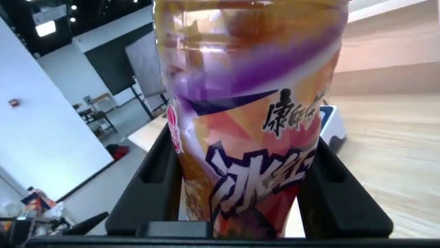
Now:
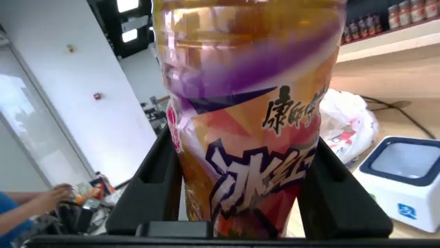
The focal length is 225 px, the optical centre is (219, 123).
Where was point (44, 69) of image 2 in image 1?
out of view
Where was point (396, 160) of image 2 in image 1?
hidden
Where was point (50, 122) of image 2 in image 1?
out of view
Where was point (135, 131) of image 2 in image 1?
[71, 136]
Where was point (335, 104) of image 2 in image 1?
hidden
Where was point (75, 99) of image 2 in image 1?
out of view
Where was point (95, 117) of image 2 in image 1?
[17, 127]
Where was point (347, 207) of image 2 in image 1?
on the gripper
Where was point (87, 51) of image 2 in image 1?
out of view
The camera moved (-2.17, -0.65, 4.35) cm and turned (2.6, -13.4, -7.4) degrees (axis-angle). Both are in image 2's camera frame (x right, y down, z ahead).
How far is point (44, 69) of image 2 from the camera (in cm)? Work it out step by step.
Match in image 1: out of view, so can't triangulate
Estimated depth ≈ 231.0 cm
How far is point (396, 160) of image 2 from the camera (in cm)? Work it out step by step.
Match in image 1: hidden, so can't triangulate
Estimated depth ≈ 31.8 cm
